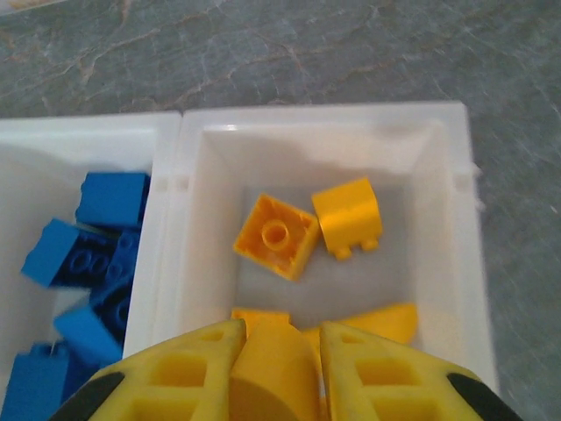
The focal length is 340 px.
**How far is the yellow lego at (347,210) from where the picture was taken?**
6.9 inches

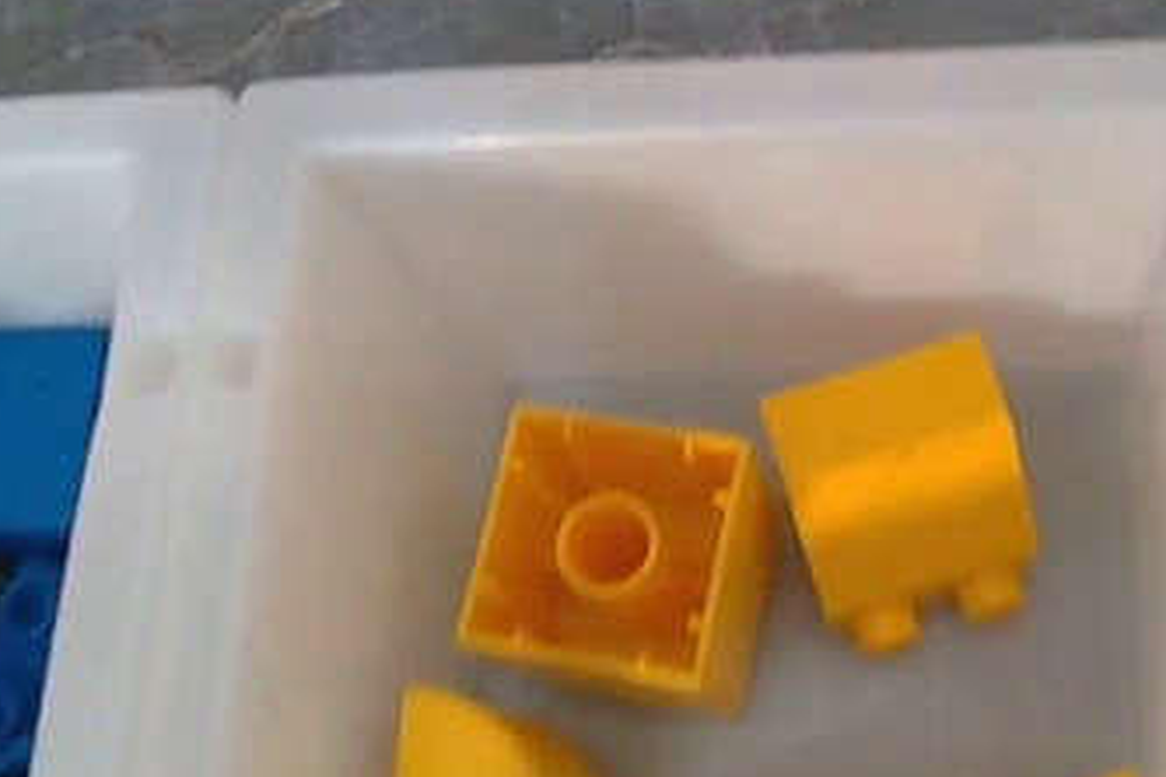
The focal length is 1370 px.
**How far is the yellow lego at (901,453) from where the picture was taken?**
7.1 inches

